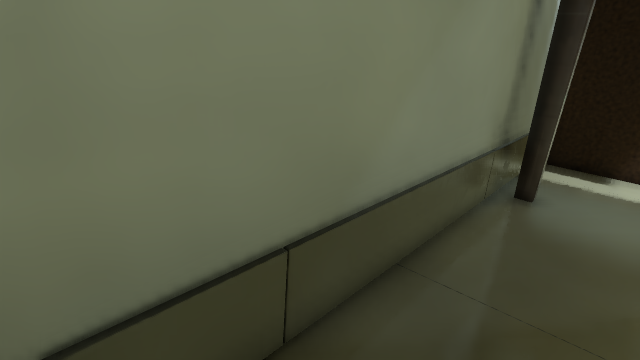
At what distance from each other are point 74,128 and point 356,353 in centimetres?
27.8

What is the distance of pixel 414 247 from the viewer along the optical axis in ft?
1.687

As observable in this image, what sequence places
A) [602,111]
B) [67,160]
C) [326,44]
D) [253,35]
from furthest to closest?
[602,111] > [326,44] > [253,35] > [67,160]

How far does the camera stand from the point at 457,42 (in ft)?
1.511

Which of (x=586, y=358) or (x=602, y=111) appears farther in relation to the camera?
(x=602, y=111)

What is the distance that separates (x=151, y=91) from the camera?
0.645 feet

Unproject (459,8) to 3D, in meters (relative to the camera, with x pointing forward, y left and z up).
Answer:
(0.440, -0.160, 0.197)

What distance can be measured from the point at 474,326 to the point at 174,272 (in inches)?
11.62

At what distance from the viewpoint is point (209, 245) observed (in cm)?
25.4

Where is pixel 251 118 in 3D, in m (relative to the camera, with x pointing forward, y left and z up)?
(0.251, 0.045, 0.040)

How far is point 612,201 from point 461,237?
42.6cm

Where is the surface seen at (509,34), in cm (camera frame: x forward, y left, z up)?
(59.7, -29.5, 22.6)

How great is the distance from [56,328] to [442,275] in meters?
0.392

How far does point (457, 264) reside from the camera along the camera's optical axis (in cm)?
49.0

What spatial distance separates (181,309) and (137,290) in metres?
0.031

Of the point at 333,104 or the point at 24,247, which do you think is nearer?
the point at 24,247

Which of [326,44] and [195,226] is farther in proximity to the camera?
[326,44]

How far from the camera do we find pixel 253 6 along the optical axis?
229 millimetres

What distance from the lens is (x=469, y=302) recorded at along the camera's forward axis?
417 millimetres

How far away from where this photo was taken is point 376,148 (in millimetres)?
384

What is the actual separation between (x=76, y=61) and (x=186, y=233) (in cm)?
11.2

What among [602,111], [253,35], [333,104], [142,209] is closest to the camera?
[142,209]

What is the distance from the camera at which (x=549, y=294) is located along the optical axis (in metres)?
0.442
